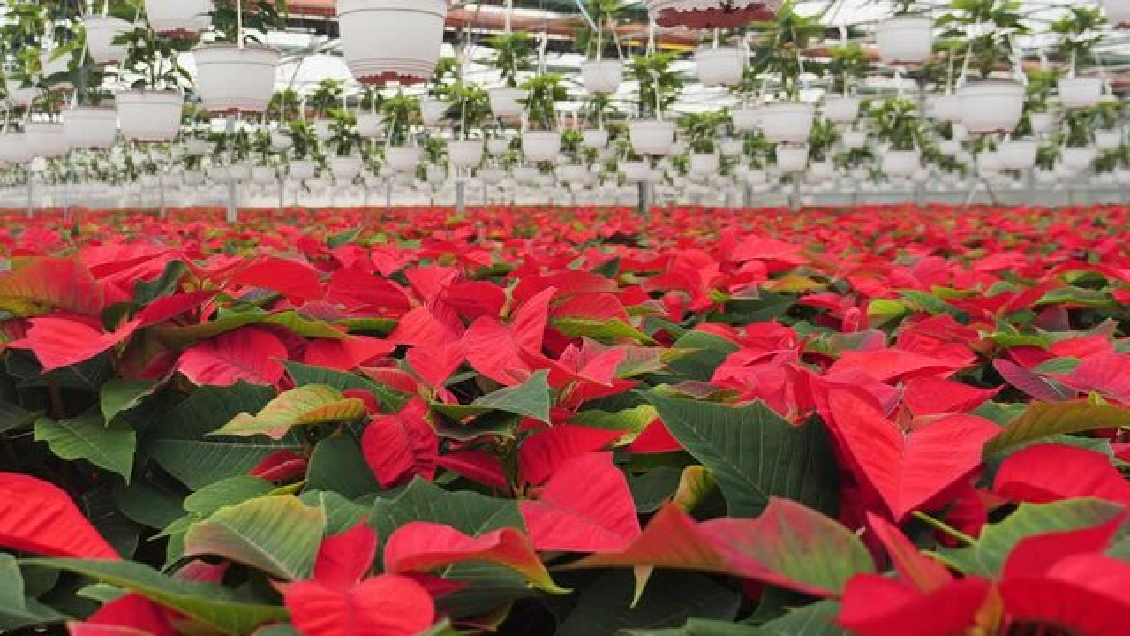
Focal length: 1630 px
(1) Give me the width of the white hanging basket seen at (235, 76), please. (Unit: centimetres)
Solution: about 23.7 cm
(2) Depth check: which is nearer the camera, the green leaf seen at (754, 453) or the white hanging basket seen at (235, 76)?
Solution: the green leaf
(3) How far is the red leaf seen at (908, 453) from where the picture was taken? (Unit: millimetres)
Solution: about 973 mm
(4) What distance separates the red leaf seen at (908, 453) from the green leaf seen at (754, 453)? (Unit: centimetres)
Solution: about 9.4 cm
